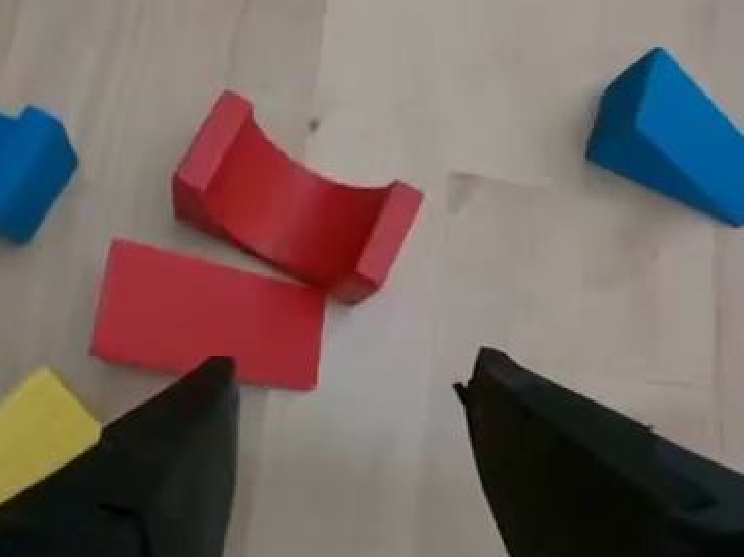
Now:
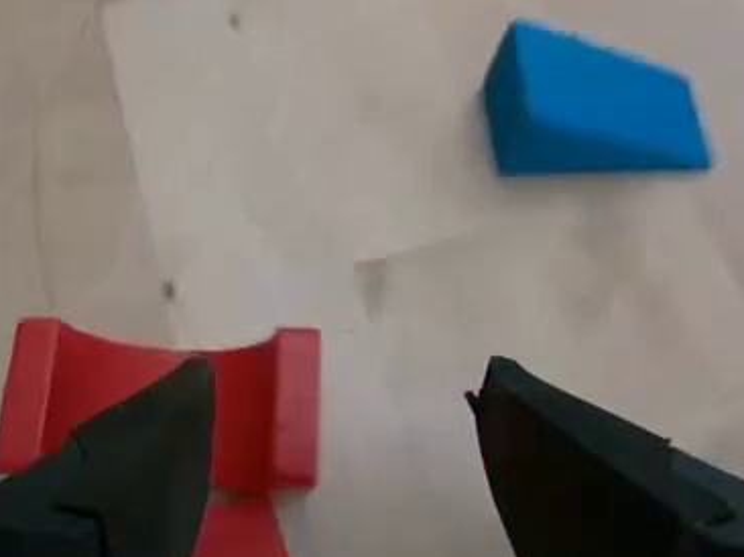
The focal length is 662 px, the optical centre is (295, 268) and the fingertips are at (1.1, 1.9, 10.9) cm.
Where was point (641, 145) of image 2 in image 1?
[701, 187]
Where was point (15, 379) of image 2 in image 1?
[206, 130]
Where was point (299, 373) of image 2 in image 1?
[400, 214]
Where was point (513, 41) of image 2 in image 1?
[648, 64]
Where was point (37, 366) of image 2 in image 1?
[219, 128]
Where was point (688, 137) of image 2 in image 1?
[738, 196]
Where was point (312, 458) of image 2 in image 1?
[384, 272]
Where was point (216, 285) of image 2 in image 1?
[350, 138]
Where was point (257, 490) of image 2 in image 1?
[325, 283]
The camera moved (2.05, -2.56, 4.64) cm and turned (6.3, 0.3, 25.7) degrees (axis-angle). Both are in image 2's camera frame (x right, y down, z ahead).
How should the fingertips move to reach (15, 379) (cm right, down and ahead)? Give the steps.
Same point in image 1: (206, 130)
Lens distortion: small
With the camera's turn undone = (206, 130) rotated by (-6.3, -0.3, -25.7) degrees = (169, 254)
Parallax in x = 169 - 15 = 154 px
Pixels from centre = 169 - 295 = -126 px
Depth = (focal length × move right - pixels from centre × move ahead) / parallax = (662 × 2.05 - (-126) × 4.64) / 154 = (1357.1 - (-584.64)) / 154 = 1941.74 / 154 = 12.6 cm
Right of the camera = (x - centre x) × depth / focal length = (15 - 295) × 12.6 / 662 = -5.3 cm
Down from the camera = (y - centre y) × depth / focal length = (379 - 268) × 12.6 / 662 = 2.1 cm
Offset = (right, down, depth) - fingertips = (-5.3, 2.1, 12.6) - (1.1, 1.9, 10.9) = (-6.4, 0.2, 1.7) cm
Would the fingertips close on that exact spot? no
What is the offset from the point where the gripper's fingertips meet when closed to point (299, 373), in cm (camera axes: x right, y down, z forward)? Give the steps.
Same point in image 1: (400, 214)
Lens distortion: small
With the camera's turn undone = (400, 214) rotated by (-6.3, -0.3, -25.7) degrees = (378, 245)
Parallax in y = 245 - 373 = -128 px
Pixels from centre = 245 - 268 = -23 px
Depth = (focal length × move down - pixels from centre × move ahead) / parallax = (662 × (-2.56) - (-23) × 4.64) / (-128) = (-1694.72 - (-106.72)) / (-128) = -1588 / (-128) = 12.4 cm
Right of the camera = (x - centre x) × depth / focal length = (299 - 295) × 12.4 / 662 = 0.1 cm
Down from the camera = (y - centre y) × depth / focal length = (373 - 268) × 12.4 / 662 = 2.0 cm
Offset = (right, down, depth) - fingertips = (0.1, 2.0, 12.4) - (1.1, 1.9, 10.9) = (-1.0, 0.1, 1.5) cm
Would the fingertips close on that exact spot? maybe
